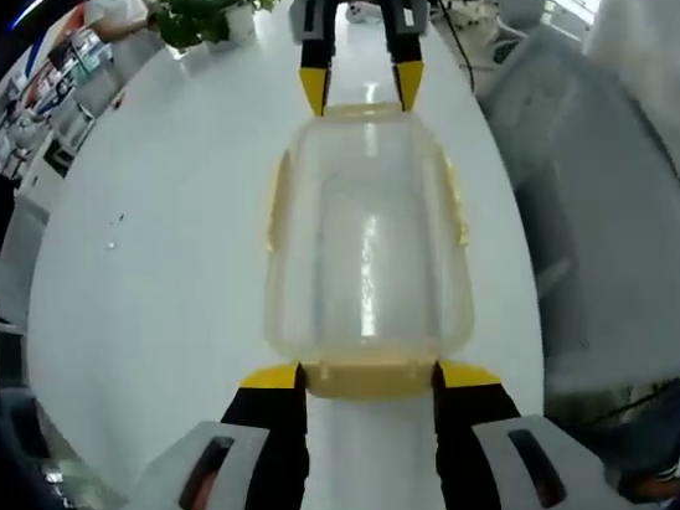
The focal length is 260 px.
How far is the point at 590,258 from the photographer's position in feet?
0.57

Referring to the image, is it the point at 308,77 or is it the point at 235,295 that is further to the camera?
the point at 235,295

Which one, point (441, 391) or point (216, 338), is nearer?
point (441, 391)

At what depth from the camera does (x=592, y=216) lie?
6.80 inches

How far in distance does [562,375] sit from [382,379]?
0.23 m

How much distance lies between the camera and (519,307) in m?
0.22

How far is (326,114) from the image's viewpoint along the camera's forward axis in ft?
0.62

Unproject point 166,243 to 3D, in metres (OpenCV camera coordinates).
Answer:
(-0.234, -0.011, 0.298)

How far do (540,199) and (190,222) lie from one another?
1.464ft

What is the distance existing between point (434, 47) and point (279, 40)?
37.6 cm

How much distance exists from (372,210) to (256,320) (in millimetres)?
155

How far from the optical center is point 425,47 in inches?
15.61

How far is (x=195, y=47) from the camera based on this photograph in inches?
23.11

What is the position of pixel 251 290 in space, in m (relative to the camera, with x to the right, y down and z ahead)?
(-0.092, 0.038, 0.260)

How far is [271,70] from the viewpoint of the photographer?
41.7cm

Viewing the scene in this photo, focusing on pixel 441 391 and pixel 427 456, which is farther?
pixel 427 456

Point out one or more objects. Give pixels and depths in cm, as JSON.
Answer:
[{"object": "white table", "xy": [163, 264], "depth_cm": 28.8}]

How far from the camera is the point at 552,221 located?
229 mm
